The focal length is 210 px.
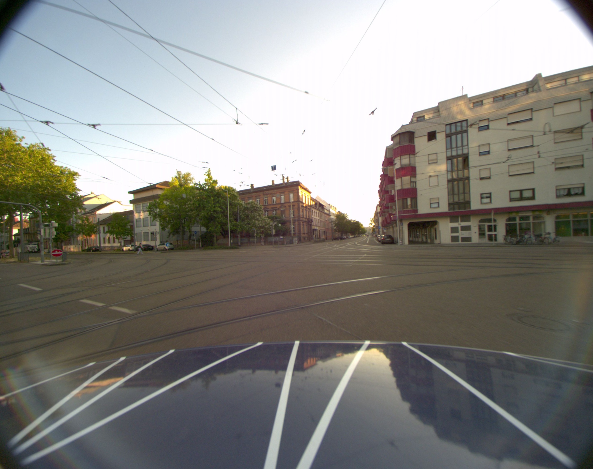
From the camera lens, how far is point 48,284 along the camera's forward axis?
363 inches

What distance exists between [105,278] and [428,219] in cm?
3063

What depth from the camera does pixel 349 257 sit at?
1465cm

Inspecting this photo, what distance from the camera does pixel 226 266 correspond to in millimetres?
12944

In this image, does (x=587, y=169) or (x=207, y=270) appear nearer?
(x=207, y=270)

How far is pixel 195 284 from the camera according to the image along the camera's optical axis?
8.11 meters

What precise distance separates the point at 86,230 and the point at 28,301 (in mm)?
68498

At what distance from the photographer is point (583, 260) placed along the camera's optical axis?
9454mm

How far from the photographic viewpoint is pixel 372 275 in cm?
829

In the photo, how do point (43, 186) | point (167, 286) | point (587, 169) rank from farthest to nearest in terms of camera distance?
point (43, 186) > point (587, 169) > point (167, 286)

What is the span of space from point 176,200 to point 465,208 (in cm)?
4445

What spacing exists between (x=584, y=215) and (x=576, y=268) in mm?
21515

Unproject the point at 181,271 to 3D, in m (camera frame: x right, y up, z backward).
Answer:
(-6.71, -2.01, -12.05)

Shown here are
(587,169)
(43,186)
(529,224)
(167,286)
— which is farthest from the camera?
(43,186)

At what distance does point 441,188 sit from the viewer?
83.2 feet

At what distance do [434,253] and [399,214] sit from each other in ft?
42.0

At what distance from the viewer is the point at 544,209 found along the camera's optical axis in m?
21.5

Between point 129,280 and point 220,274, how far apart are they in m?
4.00

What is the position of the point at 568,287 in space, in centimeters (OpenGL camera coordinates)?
(733, -137, -563)

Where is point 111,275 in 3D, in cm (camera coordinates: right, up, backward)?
(-999, -206, -1119)

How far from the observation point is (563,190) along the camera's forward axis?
68.9 ft

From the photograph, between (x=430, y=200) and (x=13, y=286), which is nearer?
(x=13, y=286)

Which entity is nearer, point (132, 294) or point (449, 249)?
point (132, 294)
